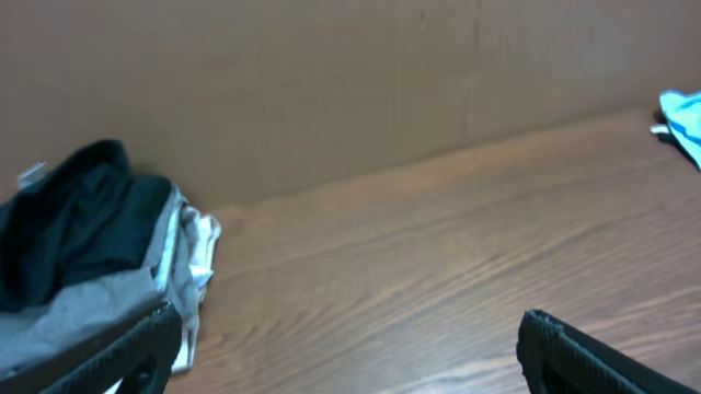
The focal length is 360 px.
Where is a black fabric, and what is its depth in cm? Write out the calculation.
Location: (79, 219)
Edges: (55, 169), (96, 276)
Size in pixels = sqrt((96 - 55)^2 + (276 - 169)^2) = 115 px
True size ≈ 12.7 cm
Distance = focal length * true size / size in pixels = 360 * 12.7 / 115 = 39.8 cm
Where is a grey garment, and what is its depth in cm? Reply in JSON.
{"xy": [49, 327], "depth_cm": 34.4}
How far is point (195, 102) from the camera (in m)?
0.485
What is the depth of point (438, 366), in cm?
37.0
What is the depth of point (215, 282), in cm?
48.5
